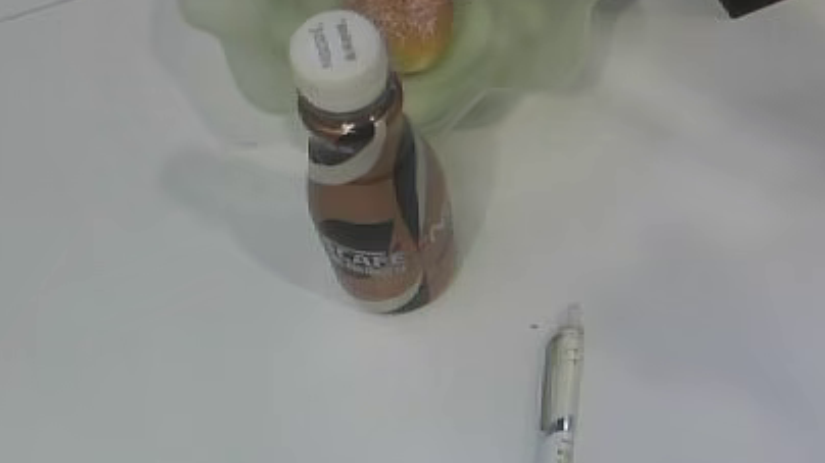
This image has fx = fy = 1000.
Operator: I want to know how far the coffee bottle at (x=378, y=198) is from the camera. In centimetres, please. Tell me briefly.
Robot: The distance between the lens and the coffee bottle at (x=378, y=198) is 38.3 centimetres.
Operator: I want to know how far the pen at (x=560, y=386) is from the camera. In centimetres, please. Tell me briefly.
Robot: The distance between the lens and the pen at (x=560, y=386) is 44.0 centimetres.
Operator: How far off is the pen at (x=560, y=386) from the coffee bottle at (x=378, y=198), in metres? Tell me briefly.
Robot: Between the coffee bottle at (x=378, y=198) and the pen at (x=560, y=386), the distance is 0.121 metres.
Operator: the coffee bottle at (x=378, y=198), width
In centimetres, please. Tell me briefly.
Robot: In reality, the coffee bottle at (x=378, y=198) is 4.6 centimetres wide.
